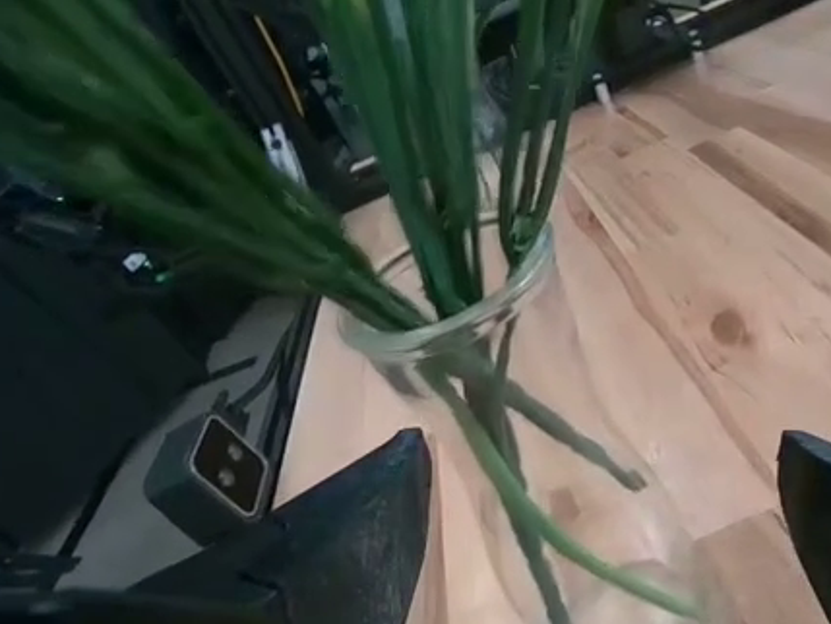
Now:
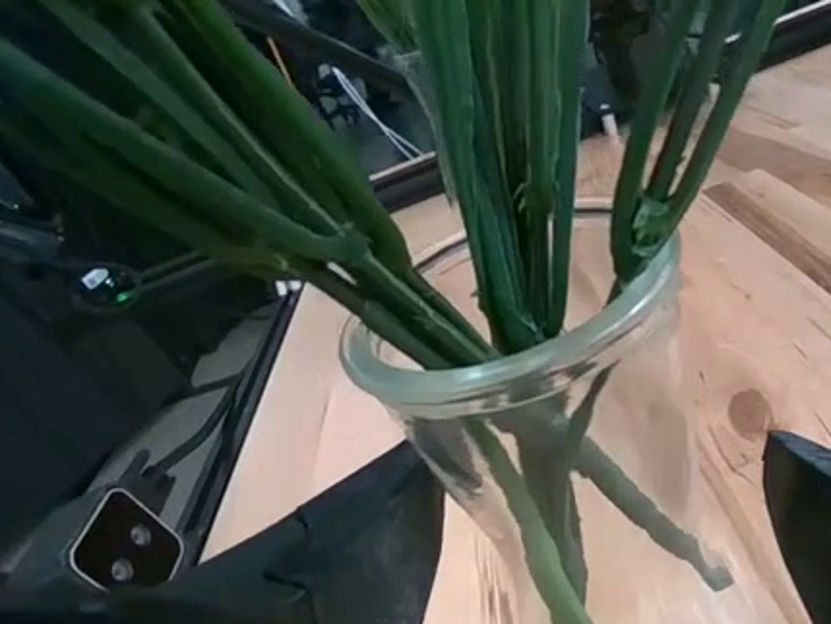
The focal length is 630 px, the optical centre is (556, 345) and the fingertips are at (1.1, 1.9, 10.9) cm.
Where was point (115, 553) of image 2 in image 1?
[220, 464]
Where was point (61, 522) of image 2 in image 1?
[174, 439]
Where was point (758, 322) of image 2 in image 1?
[735, 257]
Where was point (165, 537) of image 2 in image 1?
[251, 457]
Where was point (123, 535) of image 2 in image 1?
[223, 451]
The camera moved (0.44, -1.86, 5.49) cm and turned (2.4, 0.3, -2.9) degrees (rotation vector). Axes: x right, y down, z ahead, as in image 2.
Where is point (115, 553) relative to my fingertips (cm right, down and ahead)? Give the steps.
Same point in image 1: (220, 464)
Lens distortion: small
With the camera's turn undone = (220, 464) rotated by (-2.4, -0.3, 2.9) degrees = (207, 474)
Shift in x = 207 − 115 = 92 px
Pixels from centre = 207 − 556 = -349 px
Depth = (focal length × move right − pixels from centre × move ahead) / shift = (630 × 0.44 − (-349) × 5.49) / 92 = (277.2 − (-1916.01)) / 92 = 2193.21 / 92 = 23.8 cm
Right of the camera ≈ -16.9 cm
Down from the camera ≈ 8.0 cm
From the fingertips = (right, down, depth) − fingertips = (-16.9, 8.0, 23.8) − (1.1, 1.9, 10.9) = (-18.0, 6.1, 12.9) cm
Between the fingers? no
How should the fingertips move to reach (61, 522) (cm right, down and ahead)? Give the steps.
Same point in image 1: (174, 439)
Lens distortion: small
With the camera's turn undone = (174, 439) rotated by (-2.4, -0.3, 2.9) degrees = (162, 447)
Shift in x = 162 − 61 = 101 px
Pixels from centre = 162 − 556 = -394 px
Depth = (focal length × move right − pixels from centre × move ahead) / shift = (630 × 0.44 − (-394) × 5.49) / 101 = (277.2 − (-2163.06)) / 101 = 2440.26 / 101 = 24.2 cm
Right of the camera ≈ -19.4 cm
Down from the camera ≈ 6.9 cm
From the fingertips = (right, down, depth) − fingertips = (-19.4, 6.9, 24.2) − (1.1, 1.9, 10.9) = (-20.5, 5.0, 13.3) cm
Between the fingers? no
